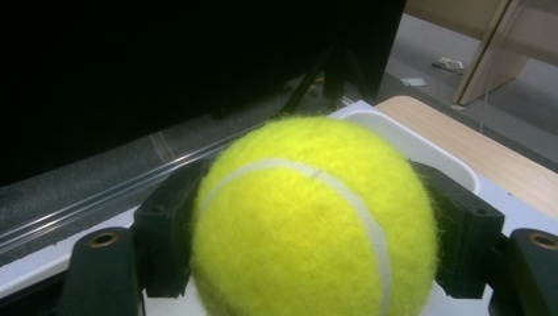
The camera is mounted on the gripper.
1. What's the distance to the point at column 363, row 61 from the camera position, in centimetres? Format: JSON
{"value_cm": 127.8}
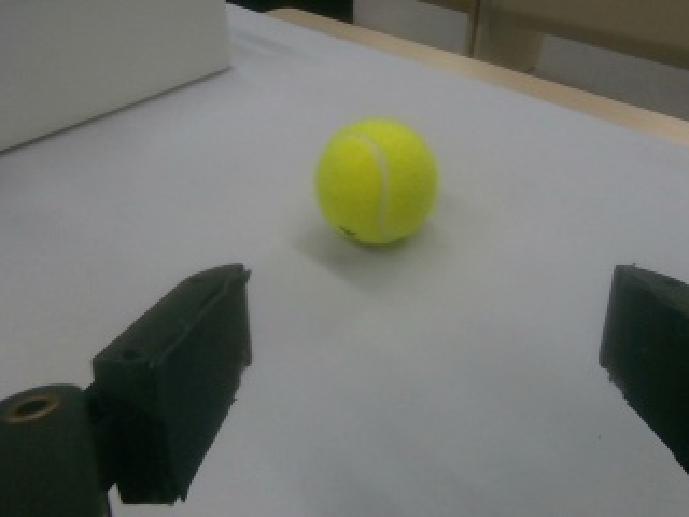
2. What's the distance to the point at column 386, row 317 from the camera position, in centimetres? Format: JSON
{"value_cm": 23.1}
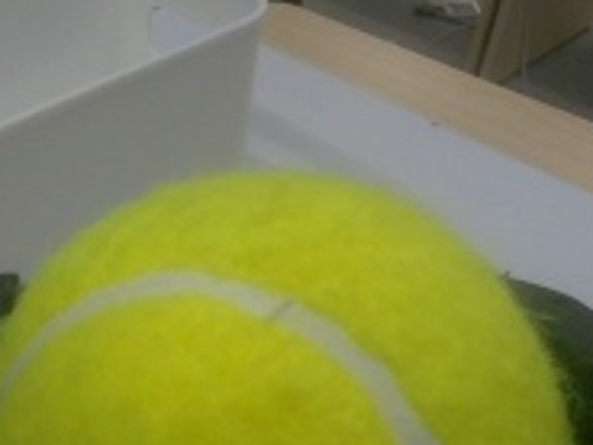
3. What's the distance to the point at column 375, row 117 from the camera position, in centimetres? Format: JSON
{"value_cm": 37.7}
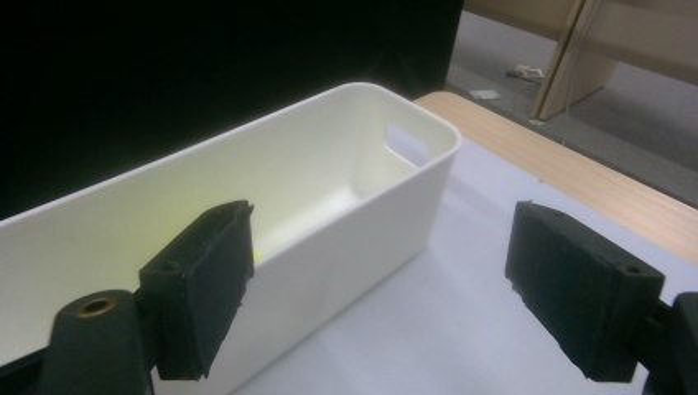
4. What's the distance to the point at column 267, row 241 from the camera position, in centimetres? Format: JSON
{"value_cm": 26.9}
